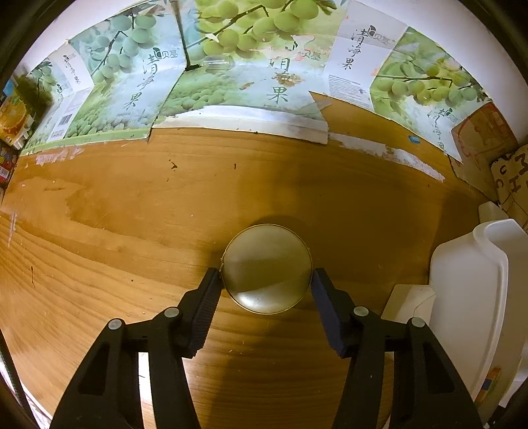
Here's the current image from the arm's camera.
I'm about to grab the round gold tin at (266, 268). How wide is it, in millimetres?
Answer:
52 mm.
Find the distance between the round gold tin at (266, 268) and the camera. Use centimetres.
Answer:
10.8 cm.
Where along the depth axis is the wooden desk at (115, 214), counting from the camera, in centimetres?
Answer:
12.9 cm.
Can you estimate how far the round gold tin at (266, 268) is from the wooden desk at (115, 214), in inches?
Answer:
4.8 in.
